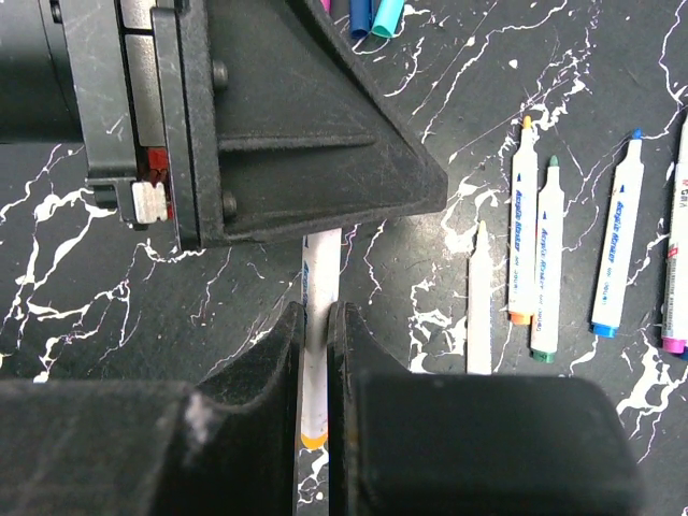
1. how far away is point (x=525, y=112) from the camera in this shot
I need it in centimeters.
23.3
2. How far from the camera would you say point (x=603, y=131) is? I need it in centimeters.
22.9
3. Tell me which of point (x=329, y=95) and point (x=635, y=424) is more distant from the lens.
point (x=635, y=424)
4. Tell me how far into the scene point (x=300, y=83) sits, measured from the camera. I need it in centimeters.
10.9
